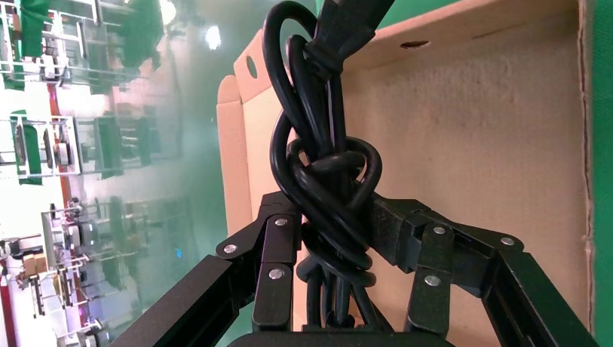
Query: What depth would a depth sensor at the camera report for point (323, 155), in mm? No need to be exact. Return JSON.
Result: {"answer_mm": 142}
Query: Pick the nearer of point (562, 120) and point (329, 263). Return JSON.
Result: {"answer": "point (329, 263)"}
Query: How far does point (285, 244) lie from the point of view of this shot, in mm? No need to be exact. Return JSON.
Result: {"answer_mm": 111}
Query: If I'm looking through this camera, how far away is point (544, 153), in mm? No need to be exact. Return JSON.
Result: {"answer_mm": 190}
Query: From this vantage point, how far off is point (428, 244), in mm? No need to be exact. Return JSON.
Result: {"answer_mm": 111}
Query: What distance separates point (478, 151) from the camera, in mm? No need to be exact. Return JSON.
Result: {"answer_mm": 216}
